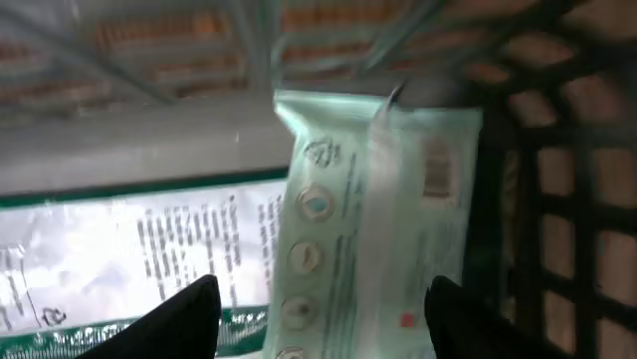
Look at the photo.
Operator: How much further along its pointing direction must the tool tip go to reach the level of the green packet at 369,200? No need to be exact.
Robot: 3 cm
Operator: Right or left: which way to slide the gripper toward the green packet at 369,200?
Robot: Right
